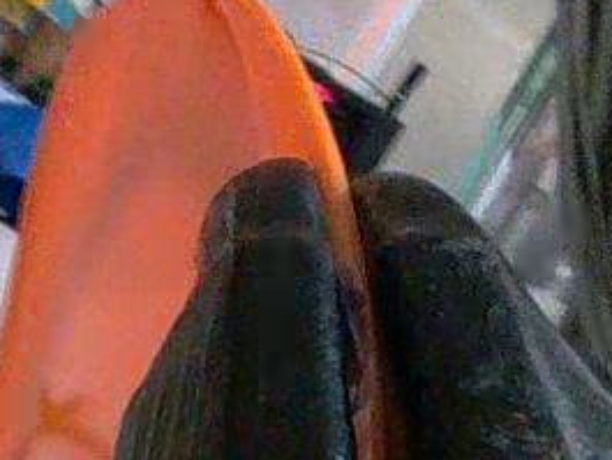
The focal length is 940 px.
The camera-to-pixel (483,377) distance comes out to 66 millimeters.
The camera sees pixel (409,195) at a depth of 87 millimeters.
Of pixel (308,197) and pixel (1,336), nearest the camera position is pixel (308,197).
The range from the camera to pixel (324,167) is 95 millimeters.
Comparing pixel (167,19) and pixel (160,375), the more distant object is pixel (167,19).
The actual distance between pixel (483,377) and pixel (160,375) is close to 23 millimeters.
